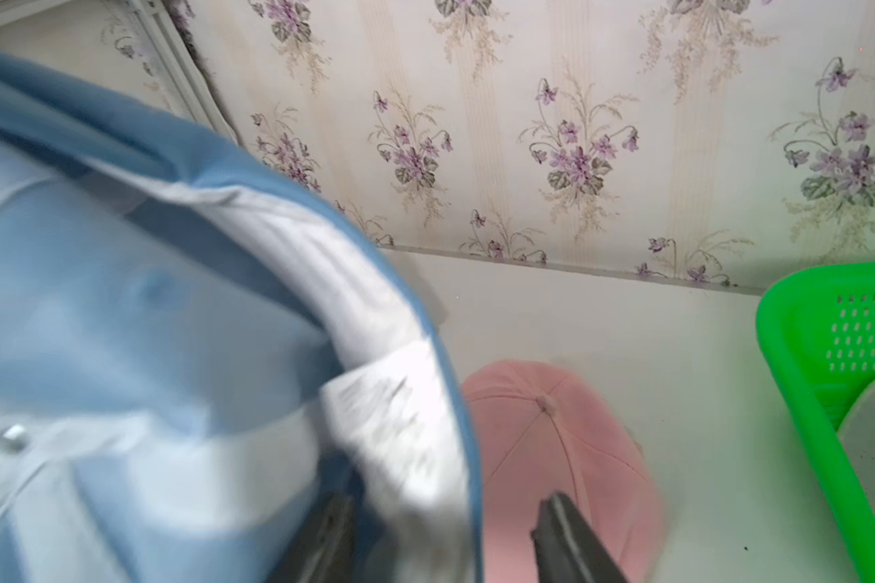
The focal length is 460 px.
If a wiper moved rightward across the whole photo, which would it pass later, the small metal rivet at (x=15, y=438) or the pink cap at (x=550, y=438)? The pink cap
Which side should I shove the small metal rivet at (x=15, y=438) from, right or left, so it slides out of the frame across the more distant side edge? Left
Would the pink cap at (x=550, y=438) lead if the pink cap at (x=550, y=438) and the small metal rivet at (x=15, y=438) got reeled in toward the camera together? No
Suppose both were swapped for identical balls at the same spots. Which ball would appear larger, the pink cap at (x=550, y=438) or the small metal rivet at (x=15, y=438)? The small metal rivet
